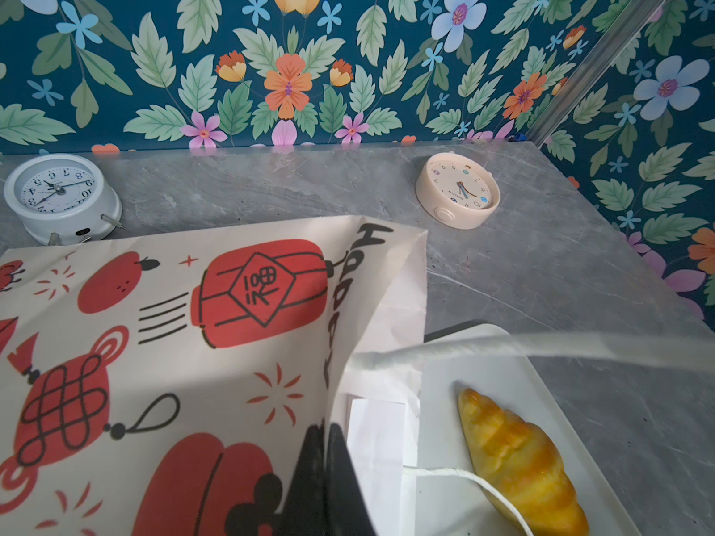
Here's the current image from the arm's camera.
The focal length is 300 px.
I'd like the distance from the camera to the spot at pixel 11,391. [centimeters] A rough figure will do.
15
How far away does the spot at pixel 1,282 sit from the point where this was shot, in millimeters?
201
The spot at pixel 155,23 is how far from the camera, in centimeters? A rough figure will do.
31
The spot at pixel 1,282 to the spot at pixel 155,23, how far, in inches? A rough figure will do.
12
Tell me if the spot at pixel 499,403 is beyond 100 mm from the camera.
yes
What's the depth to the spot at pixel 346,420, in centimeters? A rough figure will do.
10
